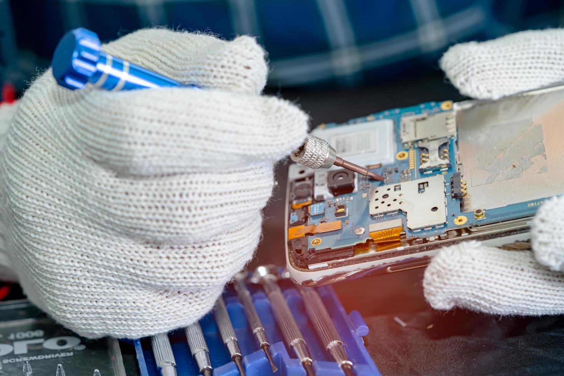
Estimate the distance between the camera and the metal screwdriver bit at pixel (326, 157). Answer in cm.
29.0 cm
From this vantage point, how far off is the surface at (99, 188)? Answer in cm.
25.6 cm
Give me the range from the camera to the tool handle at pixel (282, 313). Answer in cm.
29.3 cm
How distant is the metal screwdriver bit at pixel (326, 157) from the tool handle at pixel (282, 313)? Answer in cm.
5.7 cm
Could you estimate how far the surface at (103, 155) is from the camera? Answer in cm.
25.2 cm
